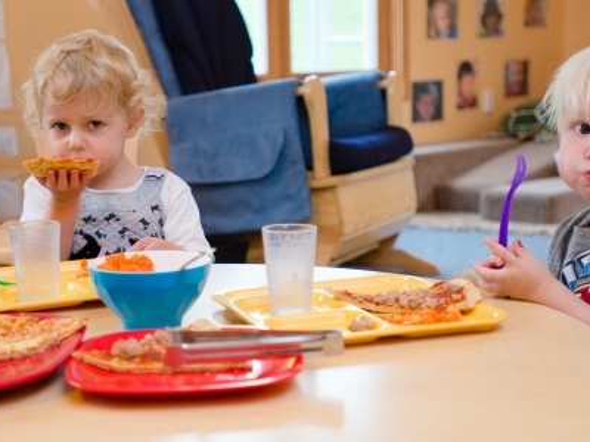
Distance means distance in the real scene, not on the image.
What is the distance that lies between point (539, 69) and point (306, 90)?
384 cm

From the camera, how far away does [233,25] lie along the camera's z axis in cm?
376

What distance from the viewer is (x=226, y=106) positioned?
346 centimetres

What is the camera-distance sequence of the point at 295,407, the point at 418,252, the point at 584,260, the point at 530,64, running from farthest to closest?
1. the point at 530,64
2. the point at 418,252
3. the point at 584,260
4. the point at 295,407

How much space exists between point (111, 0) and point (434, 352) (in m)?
2.91

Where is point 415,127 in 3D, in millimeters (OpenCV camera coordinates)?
(689, -538, 6030)

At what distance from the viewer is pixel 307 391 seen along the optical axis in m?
0.88

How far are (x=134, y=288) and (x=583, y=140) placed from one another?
24.1 inches

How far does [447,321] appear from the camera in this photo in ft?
3.56

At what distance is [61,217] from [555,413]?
1.04m

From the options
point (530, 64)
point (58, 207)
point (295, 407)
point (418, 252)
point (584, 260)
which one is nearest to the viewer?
point (295, 407)

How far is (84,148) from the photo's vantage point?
1.71 m

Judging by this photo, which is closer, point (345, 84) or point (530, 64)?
point (345, 84)

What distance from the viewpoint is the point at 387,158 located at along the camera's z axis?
151 inches

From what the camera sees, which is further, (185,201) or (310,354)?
(185,201)

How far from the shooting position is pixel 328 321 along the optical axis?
1.10 m

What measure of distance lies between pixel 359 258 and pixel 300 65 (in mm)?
1444

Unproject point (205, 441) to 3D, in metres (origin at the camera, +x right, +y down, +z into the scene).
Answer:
(-0.07, 0.16, 0.77)

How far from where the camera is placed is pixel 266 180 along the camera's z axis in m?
3.46

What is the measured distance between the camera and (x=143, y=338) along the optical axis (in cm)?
97

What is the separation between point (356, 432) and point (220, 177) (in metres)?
2.72

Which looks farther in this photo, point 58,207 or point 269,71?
point 269,71

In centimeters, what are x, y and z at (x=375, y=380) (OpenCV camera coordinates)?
(7, 14, 91)
